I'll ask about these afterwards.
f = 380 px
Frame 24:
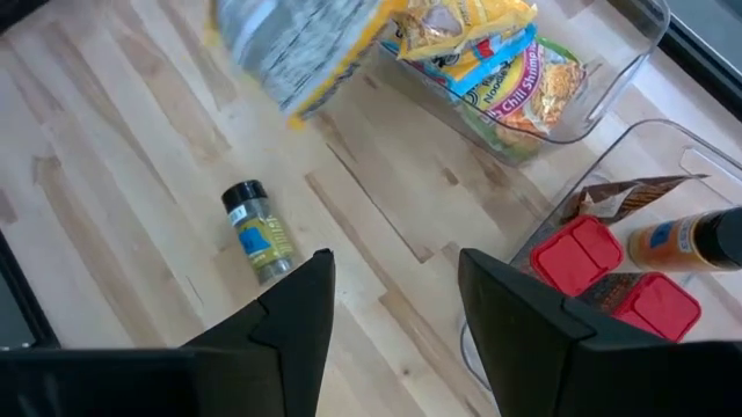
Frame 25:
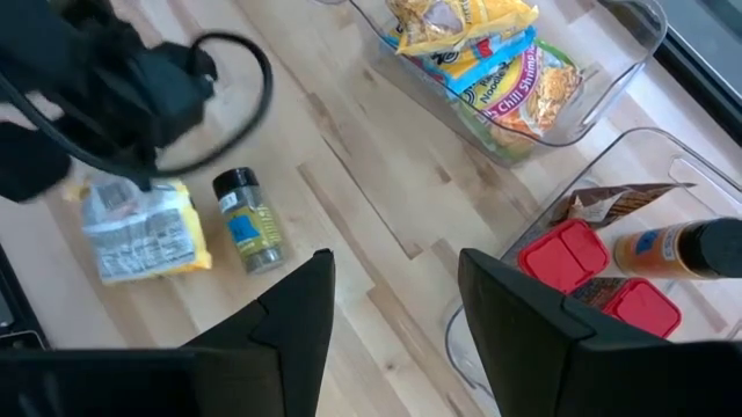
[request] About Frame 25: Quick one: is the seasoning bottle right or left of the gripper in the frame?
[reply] left
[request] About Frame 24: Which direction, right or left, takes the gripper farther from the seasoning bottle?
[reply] left
